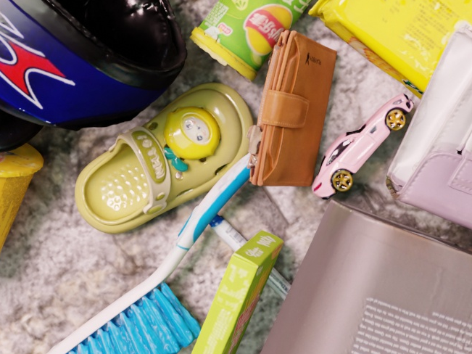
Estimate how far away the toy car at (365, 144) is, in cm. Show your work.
Opposite edges: (404, 94), (315, 195)
Real span ≈ 12.2 cm
Span in the image = √((404 − 315)² + (195 − 94)²) = 135 px
Focal length ≈ 670 px
Distance from the camera = focal length × real span / span in the image = 670 × 12.2 / 135 = 60.5 cm
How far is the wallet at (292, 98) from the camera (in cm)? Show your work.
Opposite edges: (304, 35), (275, 186)
Real span ≈ 13.5 cm
Span in the image = √((304 − 275)² + (186 − 35)²) = 154 px
Distance from the camera = focal length × real span / span in the image = 670 × 13.5 / 154 = 58.7 cm
